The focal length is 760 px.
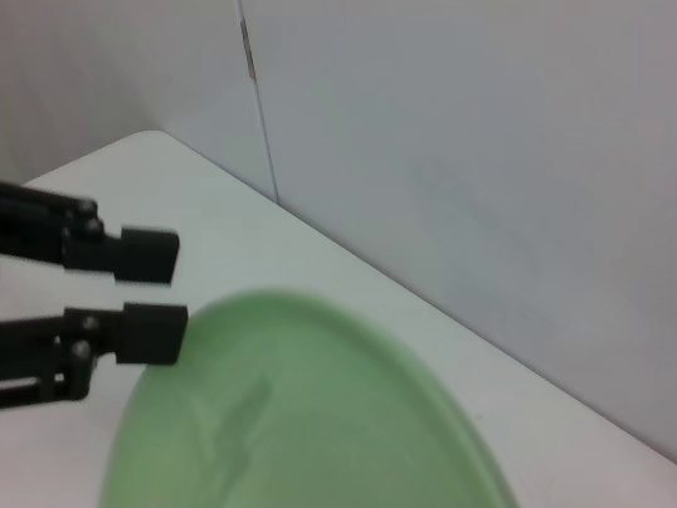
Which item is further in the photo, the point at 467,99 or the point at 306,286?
the point at 306,286

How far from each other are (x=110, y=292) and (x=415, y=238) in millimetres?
246

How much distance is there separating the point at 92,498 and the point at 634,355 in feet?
1.045

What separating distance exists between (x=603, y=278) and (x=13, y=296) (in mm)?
444

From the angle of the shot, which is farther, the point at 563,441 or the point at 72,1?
the point at 72,1

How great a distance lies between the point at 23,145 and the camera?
125.1 centimetres

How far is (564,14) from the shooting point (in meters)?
0.338

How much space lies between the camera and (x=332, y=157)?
551 mm

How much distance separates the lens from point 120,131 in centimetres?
86.9

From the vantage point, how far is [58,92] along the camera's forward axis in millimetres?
969

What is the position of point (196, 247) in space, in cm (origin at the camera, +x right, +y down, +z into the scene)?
(-11.7, -0.6, 62.9)

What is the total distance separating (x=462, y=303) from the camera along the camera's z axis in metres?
0.521

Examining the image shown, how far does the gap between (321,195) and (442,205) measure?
0.461 feet

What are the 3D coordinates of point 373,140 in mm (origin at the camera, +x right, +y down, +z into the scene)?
(23, -75, 500)

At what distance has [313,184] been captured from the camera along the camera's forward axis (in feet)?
1.947

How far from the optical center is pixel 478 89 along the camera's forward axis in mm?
402

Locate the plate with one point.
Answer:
[297,439]
